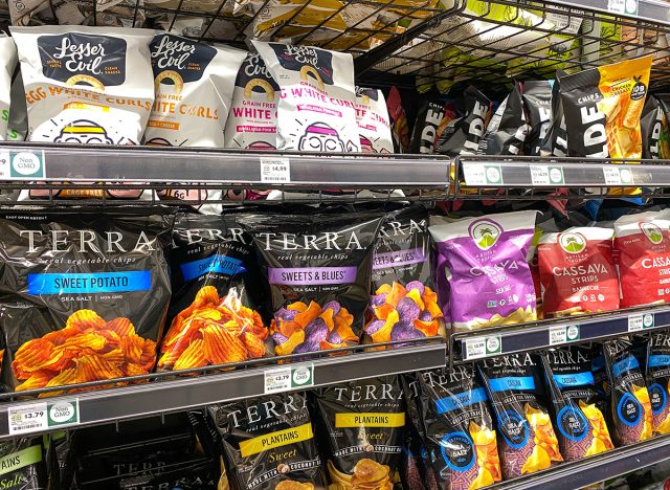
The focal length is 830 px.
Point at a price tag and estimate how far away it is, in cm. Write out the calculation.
Location: (42, 416)
Opposite edges: (8, 421), (79, 410)
Apparent size = sqrt((79 - 8)^2 + (421 - 410)^2) = 72 px
Physical size: about 10.0 cm
Distance from the camera = focal length * physical size / apparent size = 830 * 10.0 / 72 = 115.3 cm
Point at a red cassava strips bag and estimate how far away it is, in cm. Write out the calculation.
Location: (578, 271)
Opposite edges: (578, 227), (578, 312)
Apparent size = 312 - 227 = 85 px
Physical size: about 17.1 cm
Distance from the camera = focal length * physical size / apparent size = 830 * 17.1 / 85 = 167.0 cm
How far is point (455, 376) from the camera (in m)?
1.627
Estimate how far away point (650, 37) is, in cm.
180.1
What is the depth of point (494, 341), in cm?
150.5
